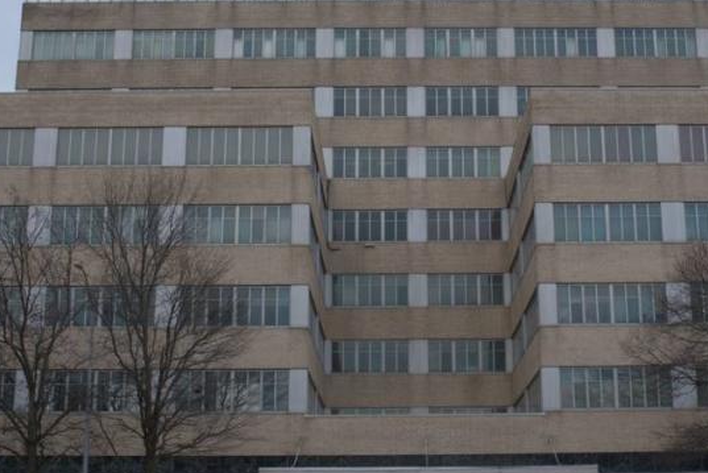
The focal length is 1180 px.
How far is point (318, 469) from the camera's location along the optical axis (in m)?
40.7

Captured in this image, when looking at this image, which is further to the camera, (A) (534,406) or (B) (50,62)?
(B) (50,62)

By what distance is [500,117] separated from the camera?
60246mm

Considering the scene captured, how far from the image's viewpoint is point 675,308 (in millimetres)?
39097

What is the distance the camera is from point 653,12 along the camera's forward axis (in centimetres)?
6208

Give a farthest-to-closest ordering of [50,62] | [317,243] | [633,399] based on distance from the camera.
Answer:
[50,62], [317,243], [633,399]

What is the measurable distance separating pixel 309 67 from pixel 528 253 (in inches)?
701

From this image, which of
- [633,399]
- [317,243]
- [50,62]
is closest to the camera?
[633,399]

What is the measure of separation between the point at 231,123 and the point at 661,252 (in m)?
18.2

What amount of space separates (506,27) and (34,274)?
29.6 metres

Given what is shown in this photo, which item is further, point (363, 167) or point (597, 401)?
point (363, 167)

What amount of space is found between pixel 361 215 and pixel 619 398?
742 inches

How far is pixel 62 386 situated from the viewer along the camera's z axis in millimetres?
45051

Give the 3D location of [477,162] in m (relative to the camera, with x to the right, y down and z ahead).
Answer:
(6.32, -3.76, 59.75)

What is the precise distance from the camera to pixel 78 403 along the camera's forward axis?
142 ft

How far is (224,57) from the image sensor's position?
6150cm

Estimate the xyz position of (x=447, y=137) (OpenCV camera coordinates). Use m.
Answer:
(4.80, -5.07, 60.16)

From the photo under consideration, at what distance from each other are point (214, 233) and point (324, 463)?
1012cm

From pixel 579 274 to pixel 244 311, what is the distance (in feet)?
43.3

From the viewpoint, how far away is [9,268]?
44860 mm

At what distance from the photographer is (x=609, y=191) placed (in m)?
46.7

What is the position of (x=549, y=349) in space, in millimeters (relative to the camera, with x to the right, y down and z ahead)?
(7525, 4372, 45139)

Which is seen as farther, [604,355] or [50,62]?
[50,62]
